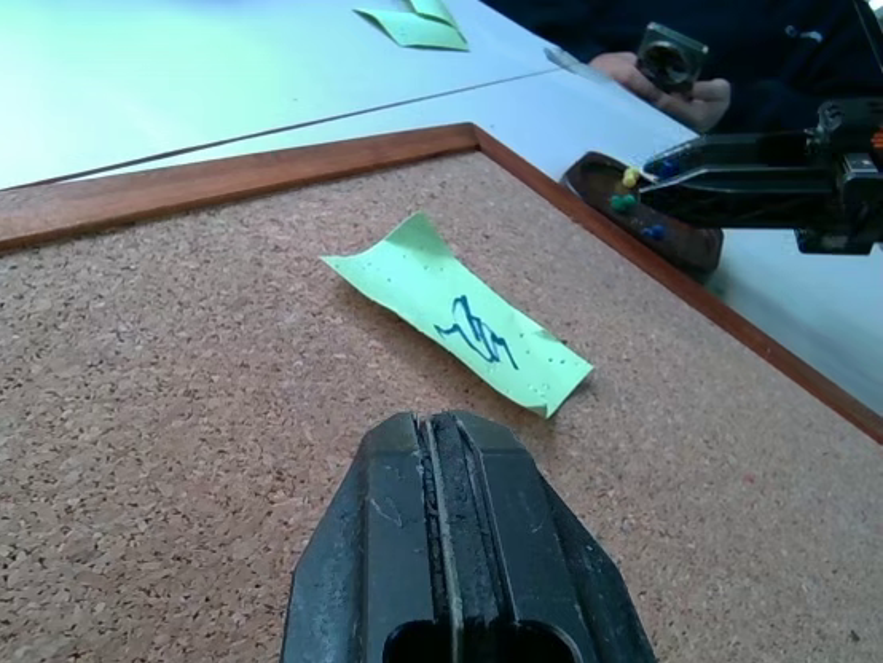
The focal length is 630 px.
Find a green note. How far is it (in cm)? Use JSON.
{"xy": [410, 271], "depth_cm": 20.2}
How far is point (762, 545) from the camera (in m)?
0.175
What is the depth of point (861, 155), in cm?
23.7
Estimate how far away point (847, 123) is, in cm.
23.5
